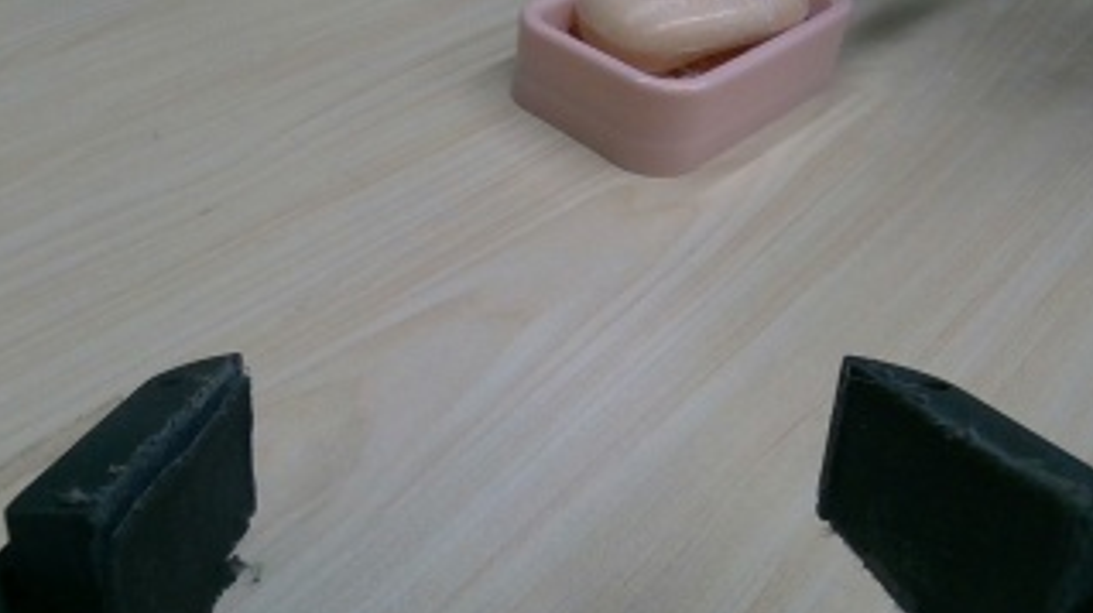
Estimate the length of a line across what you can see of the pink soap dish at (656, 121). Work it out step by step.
Physical size ≈ 12.8 cm
Edge pixels: (515, 82), (830, 72)
Size in pixels = √((830 − 515)² + (82 − 72)²) = 315 px
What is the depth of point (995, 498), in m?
0.069
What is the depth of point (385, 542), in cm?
17.7
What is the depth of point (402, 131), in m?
0.284
